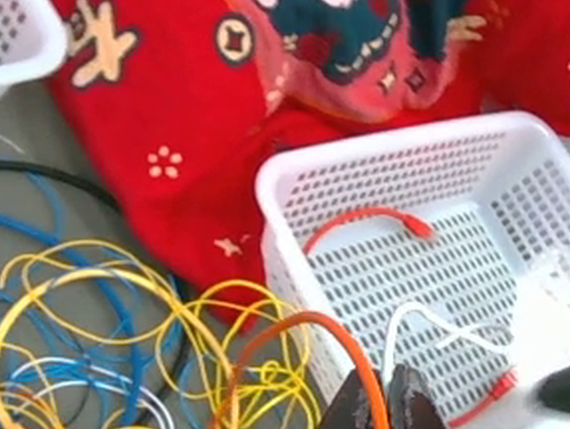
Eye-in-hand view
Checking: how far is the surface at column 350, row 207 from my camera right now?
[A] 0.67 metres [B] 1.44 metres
[A]
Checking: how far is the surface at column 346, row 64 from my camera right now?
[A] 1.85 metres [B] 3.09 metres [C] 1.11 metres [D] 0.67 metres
[D]
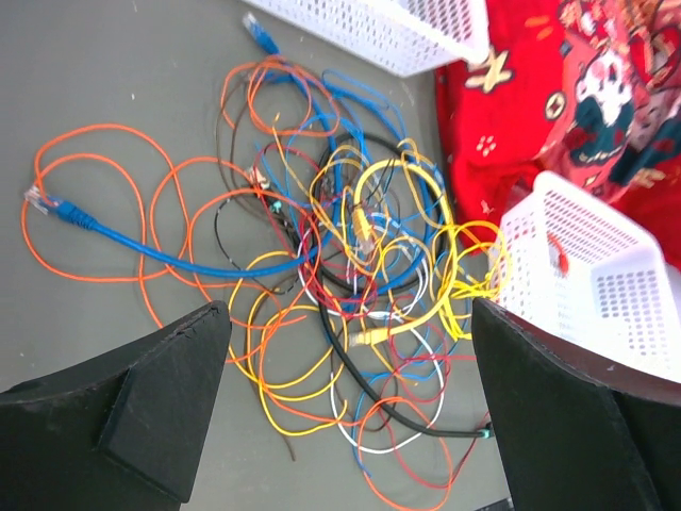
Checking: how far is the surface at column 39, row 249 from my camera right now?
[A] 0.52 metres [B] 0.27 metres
[B]
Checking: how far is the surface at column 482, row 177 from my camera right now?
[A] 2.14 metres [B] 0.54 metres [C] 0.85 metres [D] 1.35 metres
[B]
